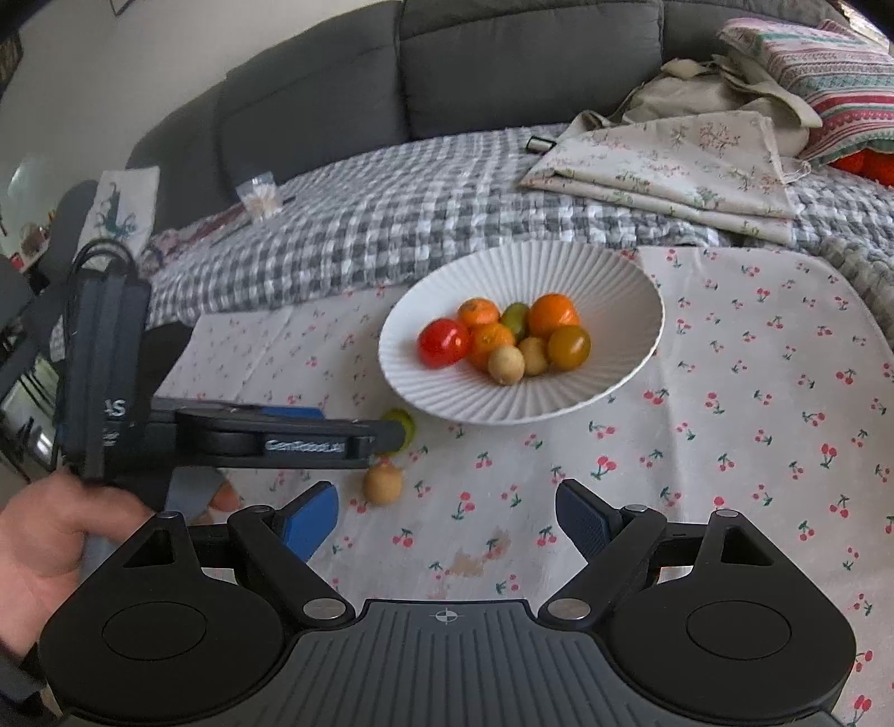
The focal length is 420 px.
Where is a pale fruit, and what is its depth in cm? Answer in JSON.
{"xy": [507, 362], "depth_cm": 27.4}
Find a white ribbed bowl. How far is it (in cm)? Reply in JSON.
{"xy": [616, 298], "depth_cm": 30.2}
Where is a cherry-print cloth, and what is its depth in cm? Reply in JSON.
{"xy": [761, 405], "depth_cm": 22.2}
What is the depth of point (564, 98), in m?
0.647
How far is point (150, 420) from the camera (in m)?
0.119
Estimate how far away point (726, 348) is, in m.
0.263
